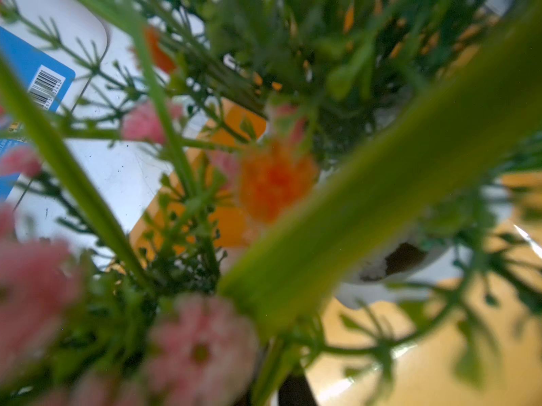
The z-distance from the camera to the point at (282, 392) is 6.5 centimeters.
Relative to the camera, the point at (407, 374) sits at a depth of 14.3 centimeters.
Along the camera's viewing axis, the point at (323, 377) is 15.5 centimeters out.
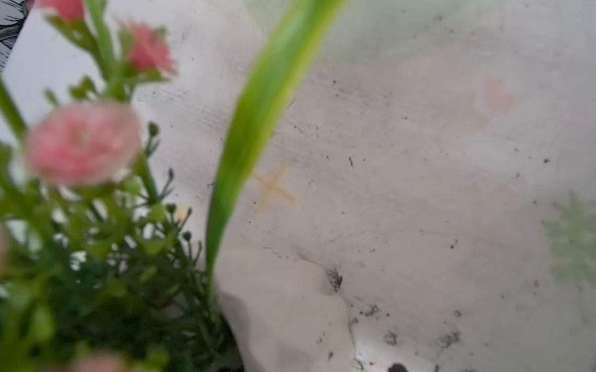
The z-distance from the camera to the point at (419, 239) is 14.7 centimeters.
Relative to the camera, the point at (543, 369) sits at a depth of 12.2 centimeters.
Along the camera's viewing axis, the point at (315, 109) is 17.9 centimeters out.
